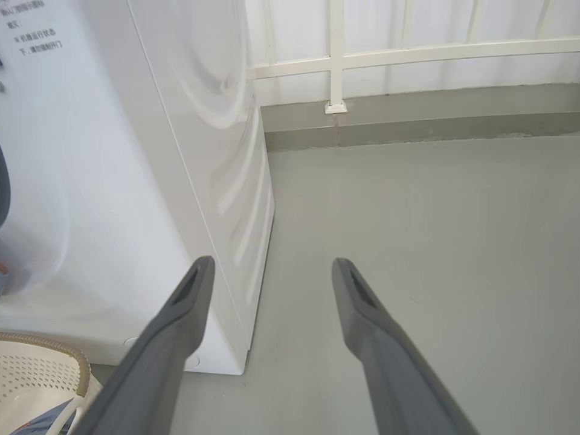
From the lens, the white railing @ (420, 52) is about 32.9 inches away.
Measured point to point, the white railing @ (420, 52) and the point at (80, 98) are 35.7 inches apart.
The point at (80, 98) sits 6.5 inches from the camera.
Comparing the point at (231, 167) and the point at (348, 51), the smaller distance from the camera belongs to the point at (231, 167).
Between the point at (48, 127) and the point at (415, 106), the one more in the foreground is the point at (48, 127).
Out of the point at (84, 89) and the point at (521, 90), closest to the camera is the point at (84, 89).
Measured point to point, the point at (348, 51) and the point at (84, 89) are 33.7 inches apart.
